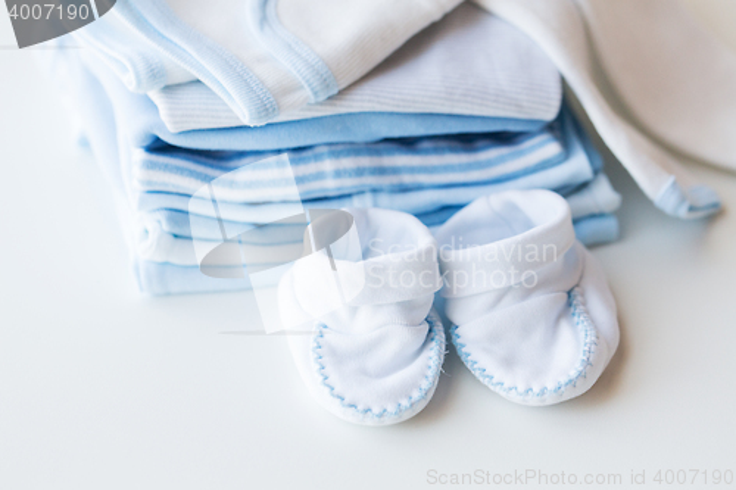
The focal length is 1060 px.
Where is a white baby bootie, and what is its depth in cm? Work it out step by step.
Pixel: (367, 317)
Opposite edges: (365, 209), (368, 424)
Apparent size = √((368 − 365)² + (424 − 209)²) = 215 px
True size ≈ 8.2 cm
Depth = focal length × true size / apparent size = 1060 × 8.2 / 215 = 40.4 cm
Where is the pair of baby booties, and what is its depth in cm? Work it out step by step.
Pixel: (485, 299)
Opposite edges: (284, 322), (605, 287)
Apparent size = √((605 − 284)² + (322 − 287)²) = 323 px
True size ≈ 12.6 cm
Depth = focal length × true size / apparent size = 1060 × 12.6 / 323 = 41.3 cm
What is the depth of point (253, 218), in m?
0.45
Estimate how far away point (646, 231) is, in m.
0.49
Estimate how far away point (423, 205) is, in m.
0.47
